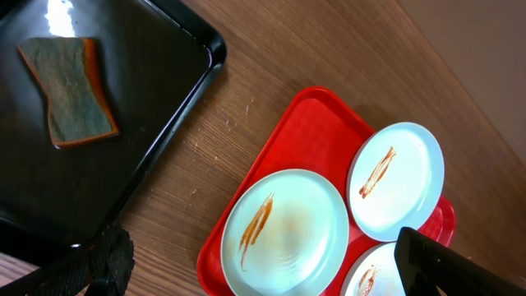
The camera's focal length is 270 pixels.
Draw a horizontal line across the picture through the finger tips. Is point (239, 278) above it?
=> no
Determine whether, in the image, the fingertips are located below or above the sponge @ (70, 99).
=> below
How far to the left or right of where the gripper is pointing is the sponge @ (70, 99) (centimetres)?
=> 17.0 centimetres left
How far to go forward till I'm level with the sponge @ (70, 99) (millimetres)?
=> 157 millimetres
